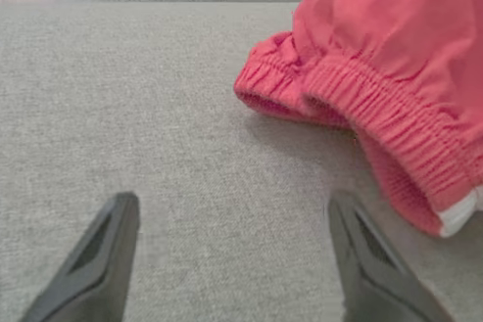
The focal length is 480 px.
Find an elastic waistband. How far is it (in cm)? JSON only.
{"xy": [388, 128], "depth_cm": 15.9}
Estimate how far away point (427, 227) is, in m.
0.17
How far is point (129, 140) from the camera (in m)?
0.20
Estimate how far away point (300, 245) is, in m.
0.17
